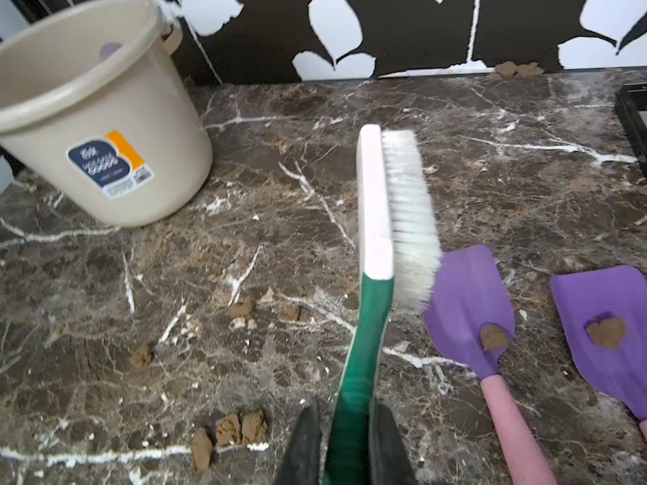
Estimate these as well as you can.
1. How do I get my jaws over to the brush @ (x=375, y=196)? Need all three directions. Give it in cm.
1 centimeter right / 3 centimeters up / 6 centimeters forward
